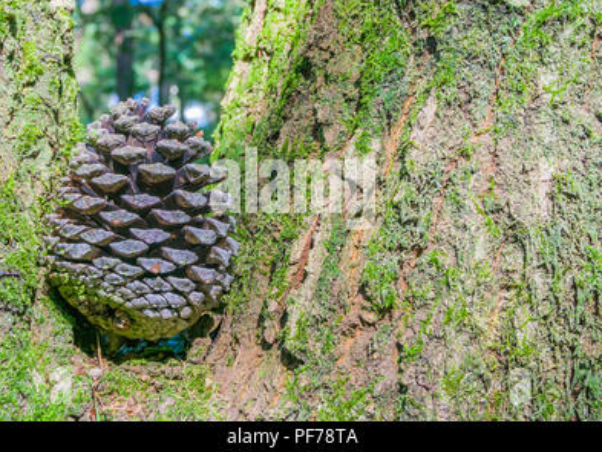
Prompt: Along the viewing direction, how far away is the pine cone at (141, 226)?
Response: approx. 31.9 centimetres

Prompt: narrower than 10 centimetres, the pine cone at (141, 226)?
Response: yes

